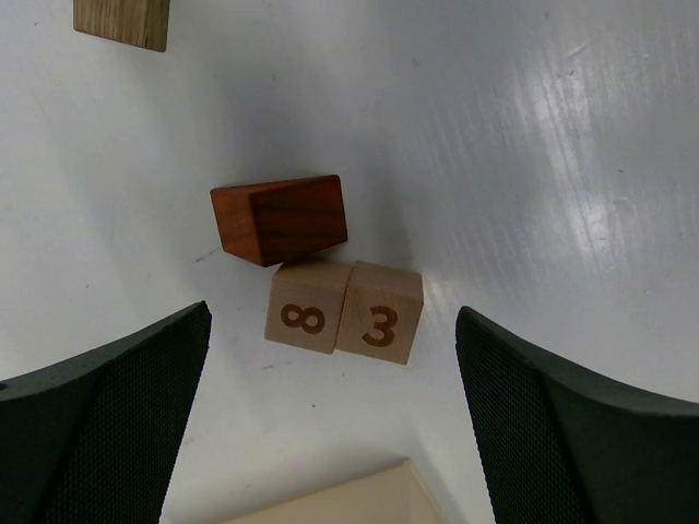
<question>A curtain drawn sideways across the camera's view hides the small pale block seen at [382, 311] sooner than the dark brown block seen at [275, 223]. Was it drawn from the left or right?</question>
<answer>right</answer>
<question>If something is placed just left of the small pale block seen at [382, 311] in the picture, is it on the side of the small pale block seen at [382, 311] that faces the dark brown block seen at [275, 223]?</question>
<answer>yes</answer>
<question>Using the usual image convention with the origin at the top-left corner, which has a smaller row index: the dark brown block seen at [275, 223] or the small pale block seen at [382, 311]?</question>
<answer>the dark brown block</answer>
